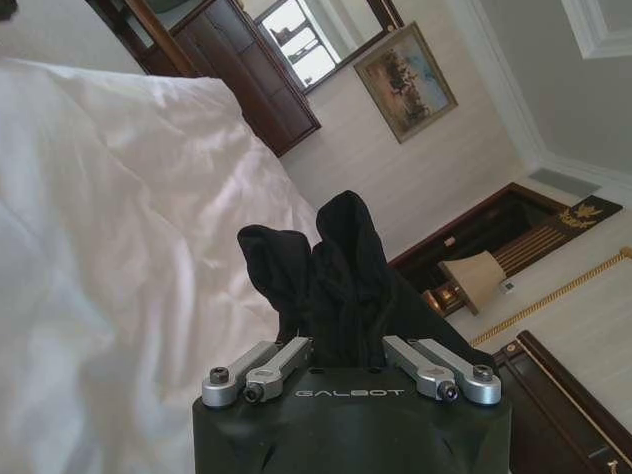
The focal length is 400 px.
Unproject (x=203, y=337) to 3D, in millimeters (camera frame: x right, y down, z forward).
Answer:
(-116, 103, 404)

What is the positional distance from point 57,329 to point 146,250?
5.72 inches

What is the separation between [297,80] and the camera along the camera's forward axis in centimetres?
331.9

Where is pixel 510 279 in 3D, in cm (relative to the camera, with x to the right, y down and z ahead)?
(139.5, 30.6, 281.7)

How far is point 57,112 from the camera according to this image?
355mm

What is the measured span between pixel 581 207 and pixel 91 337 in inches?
134.80

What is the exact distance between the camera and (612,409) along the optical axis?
1.799 metres

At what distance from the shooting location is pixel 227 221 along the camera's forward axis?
2.212 feet

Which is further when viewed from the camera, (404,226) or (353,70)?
(404,226)

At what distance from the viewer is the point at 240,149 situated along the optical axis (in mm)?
1134

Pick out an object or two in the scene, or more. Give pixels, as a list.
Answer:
- dark cloth (336,284)

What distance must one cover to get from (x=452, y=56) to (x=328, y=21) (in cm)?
109.8

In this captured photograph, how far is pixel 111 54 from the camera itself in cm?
123.3

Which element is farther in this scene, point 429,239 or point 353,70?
point 429,239

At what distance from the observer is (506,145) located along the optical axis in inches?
145.23

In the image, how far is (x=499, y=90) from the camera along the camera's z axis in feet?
11.472

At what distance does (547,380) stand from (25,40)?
249.6 cm

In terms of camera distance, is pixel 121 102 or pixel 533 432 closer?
pixel 121 102
